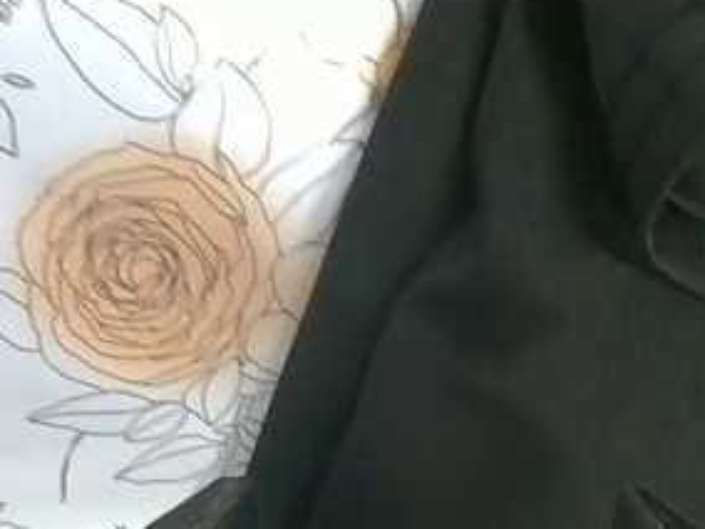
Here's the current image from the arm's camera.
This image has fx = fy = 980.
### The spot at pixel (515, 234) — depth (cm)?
Roughly 15.6 cm from the viewpoint.

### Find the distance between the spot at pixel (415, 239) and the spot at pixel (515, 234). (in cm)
That's roughly 1.7 cm.

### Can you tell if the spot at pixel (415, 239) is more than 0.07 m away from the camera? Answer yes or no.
Yes

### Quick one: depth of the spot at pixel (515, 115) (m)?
That's 0.154 m.

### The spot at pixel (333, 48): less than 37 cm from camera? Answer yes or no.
Yes

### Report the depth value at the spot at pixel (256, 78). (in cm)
Roughly 15.8 cm from the viewpoint.

